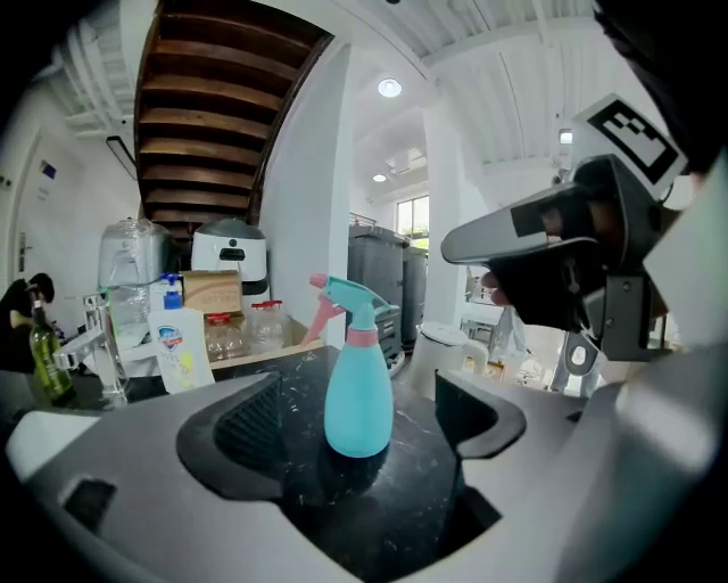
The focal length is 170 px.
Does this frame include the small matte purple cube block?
No.
camera to the spot at (x=416, y=437) distance pls
Round it.
About 7 in.
